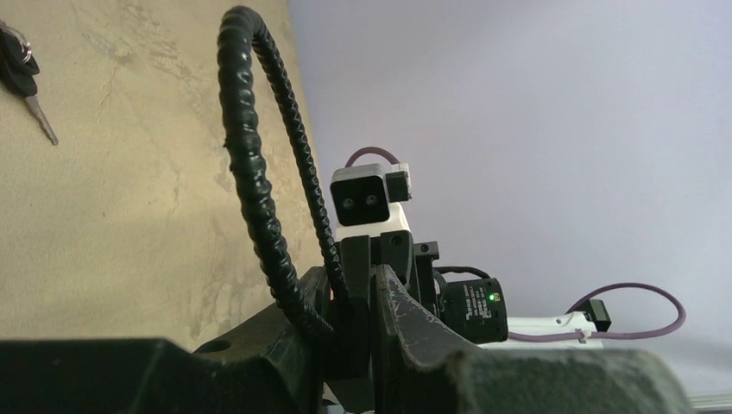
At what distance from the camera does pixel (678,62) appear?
roughly 0.652m
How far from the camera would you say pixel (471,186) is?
roughly 0.747m
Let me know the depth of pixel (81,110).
roughly 0.268m
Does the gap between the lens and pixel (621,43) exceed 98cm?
no
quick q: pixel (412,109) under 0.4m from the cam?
no
